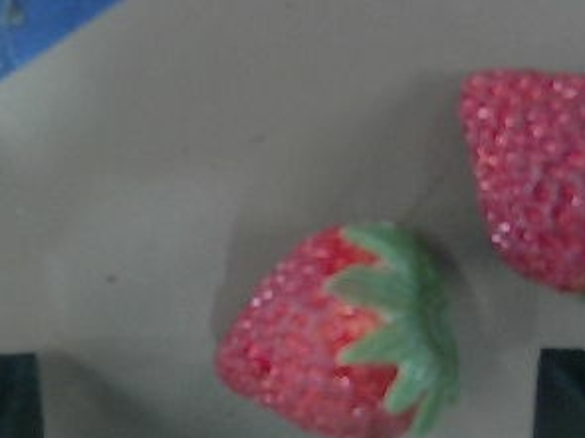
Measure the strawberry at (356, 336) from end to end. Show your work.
True size ≈ 3.1 cm
Edge pixels: (267, 276), (451, 399)
Size in the image = √((451 − 267)² + (399 − 276)²) = 221 px
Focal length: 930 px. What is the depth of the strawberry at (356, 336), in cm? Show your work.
Distance = focal length × true size ÷ size in the image = 930 × 3.1 ÷ 221 = 13.0 cm
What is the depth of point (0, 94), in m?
0.131
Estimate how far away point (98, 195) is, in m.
0.138
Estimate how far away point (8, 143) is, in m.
0.133
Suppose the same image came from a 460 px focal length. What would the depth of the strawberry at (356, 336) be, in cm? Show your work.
Distance = focal length × true size ÷ size in the image = 460 × 3.1 ÷ 221 = 6.5 cm
